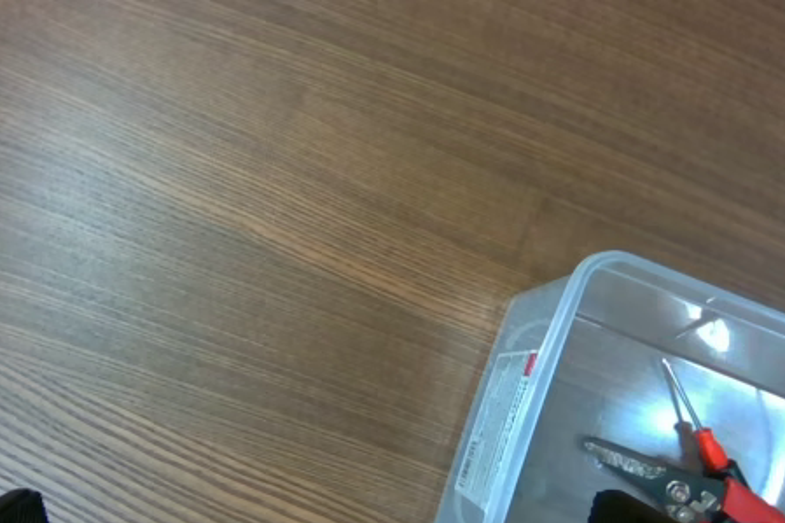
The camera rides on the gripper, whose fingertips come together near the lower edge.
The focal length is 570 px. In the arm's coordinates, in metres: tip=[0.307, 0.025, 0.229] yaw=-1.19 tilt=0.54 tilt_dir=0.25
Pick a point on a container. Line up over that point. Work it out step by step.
Container: at (782, 382)
Going straight down, the gripper lands at: (287, 403)
Offset right in the image ≈ 0.314 m
Offset up in the image ≈ 0.015 m
Image right, in the arm's axes = (cos(yaw), sin(yaw)) = (cos(-1.19), sin(-1.19)) = (0.372, -0.928)
Image up, in the arm's axes = (-sin(yaw), cos(yaw)) = (0.928, 0.372)
Move = offset right · image right + offset up · image up = 0.314 · (0.372, -0.928) + 0.015 · (0.928, 0.372) = (0.131, -0.286) m
New position = tip + move = (0.307, 0.025) + (0.131, -0.286) = (0.438, -0.261) m
Length of the move = √(0.131² + (-0.286)²) = 0.315 m
Lined up before moving (within 0.02 m)? 0.315 ≥ 0.02, so no
